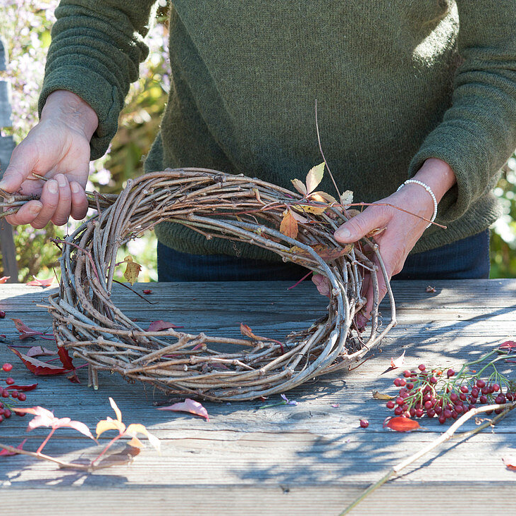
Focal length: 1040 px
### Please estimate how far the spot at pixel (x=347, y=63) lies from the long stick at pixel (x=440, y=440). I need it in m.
Approximately 0.56 metres.

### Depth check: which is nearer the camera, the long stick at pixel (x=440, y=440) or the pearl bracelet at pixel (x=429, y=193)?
The long stick.

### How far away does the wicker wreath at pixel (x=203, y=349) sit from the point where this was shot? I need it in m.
Approximately 1.02 metres.

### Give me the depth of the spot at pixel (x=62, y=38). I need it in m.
Approximately 1.43 metres.

